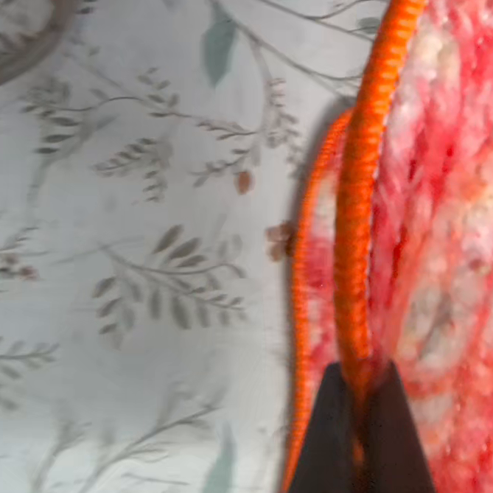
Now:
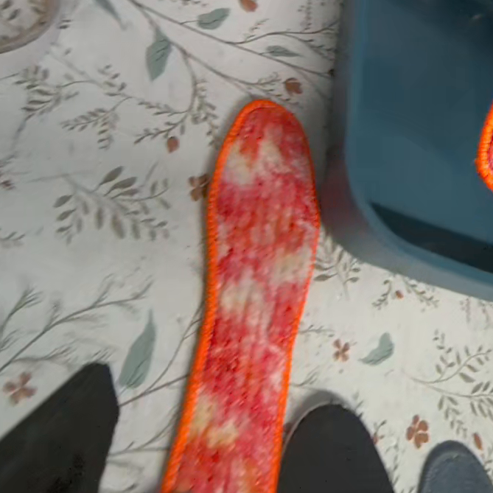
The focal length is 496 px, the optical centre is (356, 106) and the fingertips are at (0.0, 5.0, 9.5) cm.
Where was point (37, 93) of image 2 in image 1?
[56, 123]
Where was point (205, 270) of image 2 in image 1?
[293, 359]
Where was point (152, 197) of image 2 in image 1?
[221, 264]
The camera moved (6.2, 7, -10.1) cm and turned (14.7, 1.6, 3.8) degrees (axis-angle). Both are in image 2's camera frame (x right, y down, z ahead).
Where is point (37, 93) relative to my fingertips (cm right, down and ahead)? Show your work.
Same point in image 1: (56, 123)
Lens distortion: small
Without the rotation = (56, 123) rotated by (-14.7, -1.6, -3.8) degrees = (28, 278)
Parallax in y = 278 - 93 = 185 px
Pixels from centre = 278 - 106 = 172 px
Depth = (focal length * move down - pixels from centre * move ahead) / parallax = (496 * 7 - 172 * (-10.1)) / 185 = (3472 - (-1737.2)) / 185 = 5209.2 / 185 = 28.2 cm
Right of the camera = (x - centre x) * depth / focal length = (37 - 356) * 28.2 / 496 = -18.1 cm
Down from the camera = (y - centre y) * depth / focal length = (93 - 106) * 28.2 / 496 = -0.7 cm
From the fingertips = (right, down, depth) - fingertips = (-18.1, -0.7, 28.2) - (0.0, 5.0, 9.5) = (-18.1, -5.7, 18.7) cm
Between the fingers? no
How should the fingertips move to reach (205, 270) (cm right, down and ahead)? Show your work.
Same point in image 1: (293, 359)
Lens distortion: small
Without the rotation = (293, 359) rotated by (-14.7, -1.6, -3.8) degrees = (290, 555)
Parallax in y = 555 - 270 = 285 px
Pixels from centre = 555 - 106 = 449 px
Depth = (focal length * move down - pixels from centre * move ahead) / parallax = (496 * 7 - 449 * (-10.1)) / 285 = (3472 - (-4534.9)) / 285 = 8006.9 / 285 = 28.1 cm
Right of the camera ~ -8.5 cm
Down from the camera ~ 8.7 cm
From the fingertips = (right, down, depth) - fingertips = (-8.5, 8.7, 28.1) - (0.0, 5.0, 9.5) = (-8.5, 3.7, 18.6) cm
Between the fingers? no
